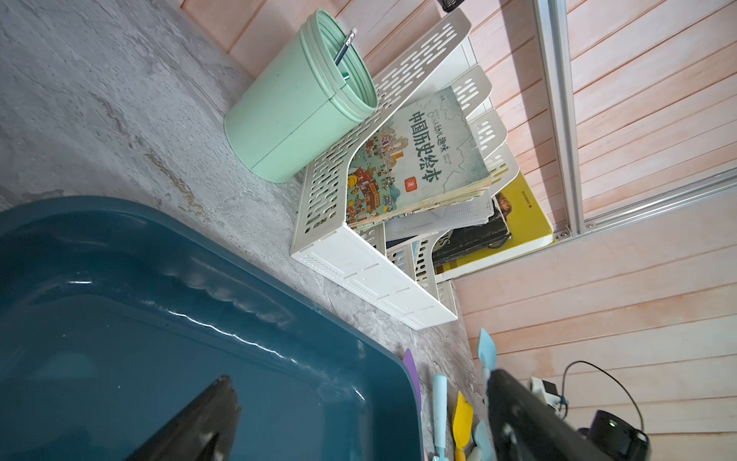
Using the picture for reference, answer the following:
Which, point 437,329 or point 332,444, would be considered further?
point 437,329

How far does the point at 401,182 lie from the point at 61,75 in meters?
0.31

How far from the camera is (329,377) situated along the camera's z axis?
289 mm

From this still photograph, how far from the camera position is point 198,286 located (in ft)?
0.60

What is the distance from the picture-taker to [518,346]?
72.0 centimetres

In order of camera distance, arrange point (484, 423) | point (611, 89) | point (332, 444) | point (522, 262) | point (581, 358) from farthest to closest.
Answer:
point (522, 262) > point (581, 358) > point (484, 423) > point (611, 89) > point (332, 444)

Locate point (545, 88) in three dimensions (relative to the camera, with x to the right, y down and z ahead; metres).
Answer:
(0.326, -0.244, 0.457)

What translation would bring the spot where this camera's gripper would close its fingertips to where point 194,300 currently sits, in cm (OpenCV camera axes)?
(-12.5, -0.6, 9.8)

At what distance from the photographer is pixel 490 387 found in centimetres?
9.3

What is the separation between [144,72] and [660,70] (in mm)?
744

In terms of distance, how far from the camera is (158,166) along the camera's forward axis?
0.755 feet

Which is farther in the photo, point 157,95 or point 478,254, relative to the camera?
point 478,254

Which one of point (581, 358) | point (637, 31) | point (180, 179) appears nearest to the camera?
point (180, 179)

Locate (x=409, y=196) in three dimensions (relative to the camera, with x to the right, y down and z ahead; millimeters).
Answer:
(56, -44, 308)

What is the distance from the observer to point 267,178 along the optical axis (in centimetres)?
32.6

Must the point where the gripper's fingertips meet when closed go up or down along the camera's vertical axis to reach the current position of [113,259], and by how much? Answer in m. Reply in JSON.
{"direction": "up", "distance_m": 0.037}

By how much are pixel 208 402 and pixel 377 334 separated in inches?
13.45

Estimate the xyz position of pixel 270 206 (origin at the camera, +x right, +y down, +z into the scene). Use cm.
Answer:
(-11.3, -3.3, 31.9)

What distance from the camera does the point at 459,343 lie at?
68.6cm

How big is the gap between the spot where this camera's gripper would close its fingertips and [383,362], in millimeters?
206

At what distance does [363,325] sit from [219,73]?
0.37 metres

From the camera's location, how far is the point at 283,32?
0.37 metres

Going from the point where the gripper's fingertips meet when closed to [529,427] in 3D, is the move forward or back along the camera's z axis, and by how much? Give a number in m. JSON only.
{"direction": "back", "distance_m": 0.023}

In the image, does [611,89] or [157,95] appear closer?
[157,95]

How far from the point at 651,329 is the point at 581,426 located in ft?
0.85

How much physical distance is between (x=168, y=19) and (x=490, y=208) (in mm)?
444

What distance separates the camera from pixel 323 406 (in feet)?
0.89
